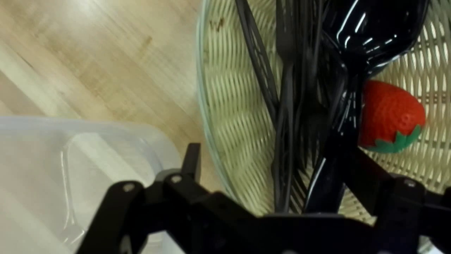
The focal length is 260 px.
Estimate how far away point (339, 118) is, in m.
0.161
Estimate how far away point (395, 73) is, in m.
0.190
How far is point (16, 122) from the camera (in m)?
0.265
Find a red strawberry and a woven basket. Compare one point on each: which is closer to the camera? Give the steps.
Red strawberry: at (393, 115), depth ~ 15.4 cm
Woven basket: at (240, 133), depth ~ 19.9 cm
Depths: 15.4 < 19.9
Closer to the camera: red strawberry
